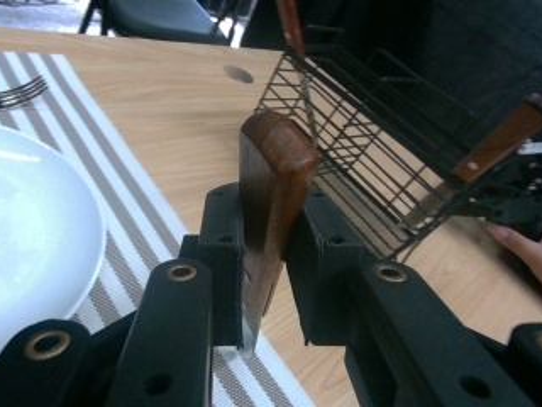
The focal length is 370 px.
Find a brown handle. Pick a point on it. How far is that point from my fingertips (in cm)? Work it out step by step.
Where the fingertips would meet: pixel (261, 228), depth: about 11.4 cm
Brown handle: pixel (536, 112), depth: about 18.5 cm
Forward = object depth - fingertip depth = 18.5 - 11.4 = 7.1 cm
Right of the fingertips: about 14.5 cm
Down from the fingertips: about -5.4 cm
Straight-line distance = sqrt(forward^2 + right^2 + down^2) = sqrt(7.1^2 + 14.5^2 + (-5.4)^2) = 17.0 cm
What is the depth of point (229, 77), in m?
0.54
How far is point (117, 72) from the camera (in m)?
0.43
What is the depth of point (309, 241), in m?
0.08
